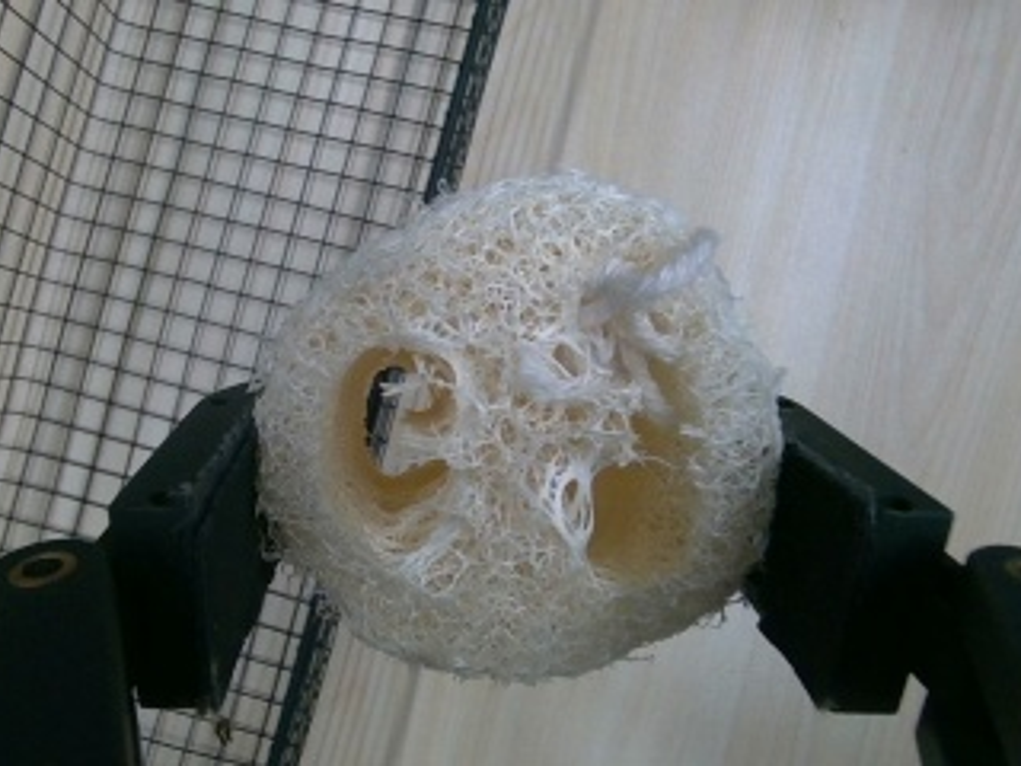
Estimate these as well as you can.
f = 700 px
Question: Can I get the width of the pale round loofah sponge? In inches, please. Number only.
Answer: 2.4

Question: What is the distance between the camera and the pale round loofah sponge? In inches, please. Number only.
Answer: 3.1

